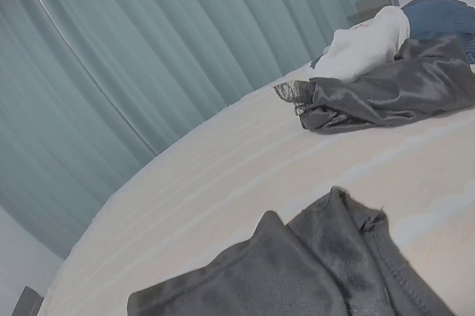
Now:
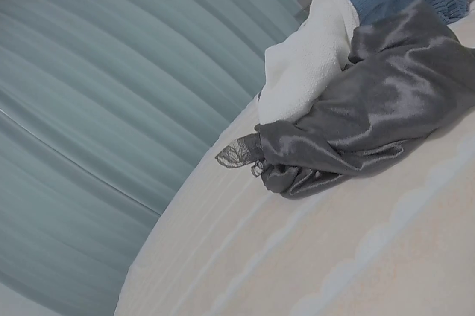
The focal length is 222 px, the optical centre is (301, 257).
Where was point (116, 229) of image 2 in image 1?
[108, 156]
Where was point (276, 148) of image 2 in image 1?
[327, 93]
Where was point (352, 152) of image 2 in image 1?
[380, 109]
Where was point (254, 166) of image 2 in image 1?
[298, 106]
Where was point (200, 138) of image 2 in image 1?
[220, 93]
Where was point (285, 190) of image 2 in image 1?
[319, 126]
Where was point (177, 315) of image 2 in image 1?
[180, 211]
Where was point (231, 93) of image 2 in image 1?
[262, 62]
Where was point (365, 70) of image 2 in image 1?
[404, 64]
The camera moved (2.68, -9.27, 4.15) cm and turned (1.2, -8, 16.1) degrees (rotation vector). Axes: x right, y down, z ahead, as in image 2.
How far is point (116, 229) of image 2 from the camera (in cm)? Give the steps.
Same point in image 1: (108, 156)
Lens distortion: too large to triangulate
Depth ≈ 132.6 cm
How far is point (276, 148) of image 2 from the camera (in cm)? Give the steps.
Same point in image 1: (327, 93)
Lens distortion: too large to triangulate
Depth ≈ 17.3 cm
